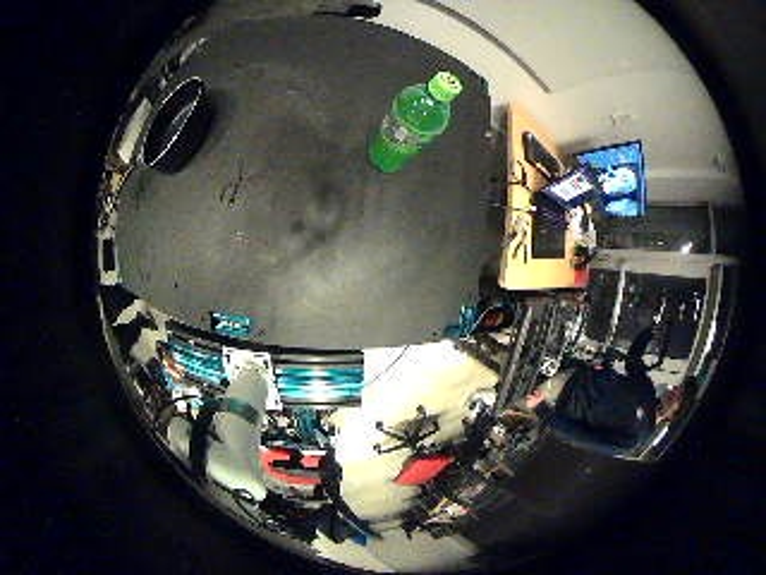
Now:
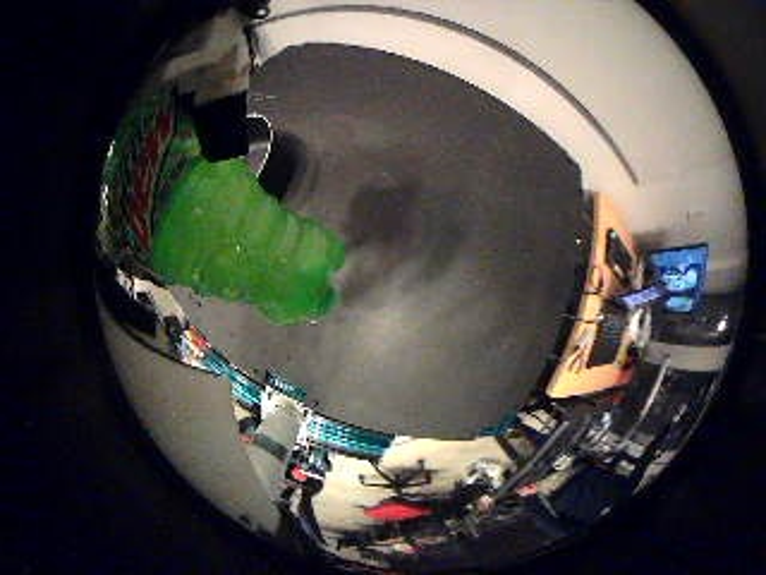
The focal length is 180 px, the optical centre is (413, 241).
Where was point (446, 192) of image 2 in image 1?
[349, 103]
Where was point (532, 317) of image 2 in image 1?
[458, 202]
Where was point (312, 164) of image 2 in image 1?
[230, 109]
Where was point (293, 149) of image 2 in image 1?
[214, 105]
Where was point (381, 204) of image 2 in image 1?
[291, 121]
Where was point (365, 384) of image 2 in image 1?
[307, 294]
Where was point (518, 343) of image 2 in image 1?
[451, 228]
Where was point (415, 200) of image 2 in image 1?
[321, 112]
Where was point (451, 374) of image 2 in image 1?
[390, 265]
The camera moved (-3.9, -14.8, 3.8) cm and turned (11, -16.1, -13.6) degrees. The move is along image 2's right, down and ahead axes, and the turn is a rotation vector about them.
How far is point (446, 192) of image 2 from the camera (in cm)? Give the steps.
Same point in image 1: (349, 103)
Lens distortion: too large to triangulate
Depth ~ 35.0 cm
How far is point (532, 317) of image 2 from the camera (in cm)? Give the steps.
Same point in image 1: (458, 202)
Lens distortion: too large to triangulate
Depth ~ 34.5 cm
